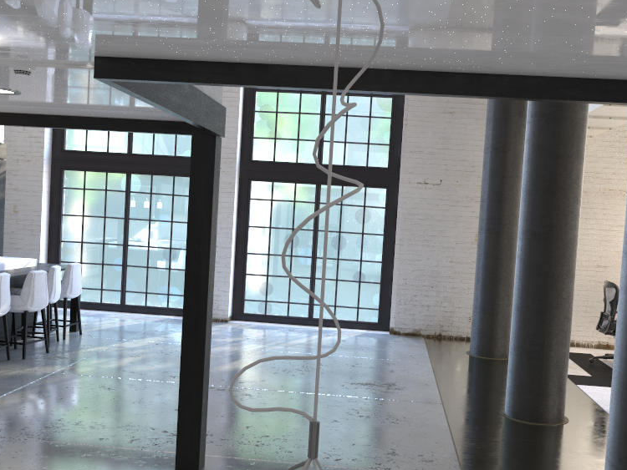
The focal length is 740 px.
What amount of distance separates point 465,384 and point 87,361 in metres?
4.07

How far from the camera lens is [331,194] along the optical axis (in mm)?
11472

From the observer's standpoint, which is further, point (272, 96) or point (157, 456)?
point (272, 96)

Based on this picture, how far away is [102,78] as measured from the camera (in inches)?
113

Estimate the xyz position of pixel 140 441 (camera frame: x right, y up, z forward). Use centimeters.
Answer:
(-126, -151, 540)

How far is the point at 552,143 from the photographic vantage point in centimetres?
643

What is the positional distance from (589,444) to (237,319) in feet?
21.8

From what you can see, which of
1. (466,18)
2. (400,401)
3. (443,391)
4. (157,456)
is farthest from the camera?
(443,391)

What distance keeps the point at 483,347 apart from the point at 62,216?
6.87 metres

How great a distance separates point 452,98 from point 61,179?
6.21 metres

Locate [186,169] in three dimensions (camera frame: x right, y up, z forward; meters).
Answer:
(-1.97, 1.01, 11.63)

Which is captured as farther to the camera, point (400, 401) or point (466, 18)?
point (400, 401)

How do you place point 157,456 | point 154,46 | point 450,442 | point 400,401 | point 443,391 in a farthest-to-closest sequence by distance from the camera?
point 443,391, point 400,401, point 450,442, point 157,456, point 154,46

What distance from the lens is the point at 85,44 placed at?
267 cm

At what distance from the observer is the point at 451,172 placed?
1096cm

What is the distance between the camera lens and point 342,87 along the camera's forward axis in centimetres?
278

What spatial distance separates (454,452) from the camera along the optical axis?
554cm

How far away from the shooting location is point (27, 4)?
217cm

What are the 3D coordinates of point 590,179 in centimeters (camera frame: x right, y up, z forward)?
(404, 82, 1075)

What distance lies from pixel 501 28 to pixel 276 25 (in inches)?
25.7

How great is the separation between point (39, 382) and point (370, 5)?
6040mm

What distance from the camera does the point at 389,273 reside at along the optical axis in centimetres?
1135

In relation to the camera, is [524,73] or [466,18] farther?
[524,73]
